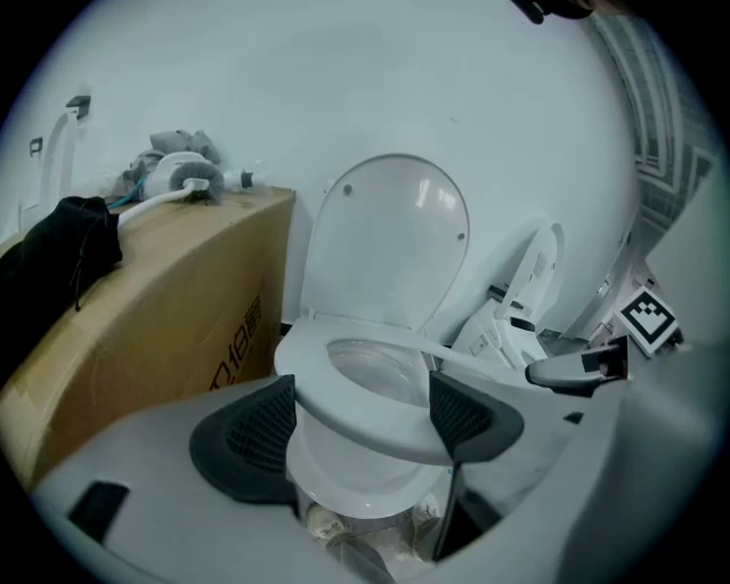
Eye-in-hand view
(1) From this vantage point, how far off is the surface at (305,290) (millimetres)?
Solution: About 374mm.
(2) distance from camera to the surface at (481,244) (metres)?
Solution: It's roughly 0.644m from the lens.
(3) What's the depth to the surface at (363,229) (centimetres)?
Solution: 33.0cm.
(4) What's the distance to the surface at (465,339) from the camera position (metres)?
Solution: It's about 0.815m away.
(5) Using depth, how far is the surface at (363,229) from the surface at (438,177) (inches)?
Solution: 7.5in
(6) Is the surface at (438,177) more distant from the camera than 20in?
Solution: No
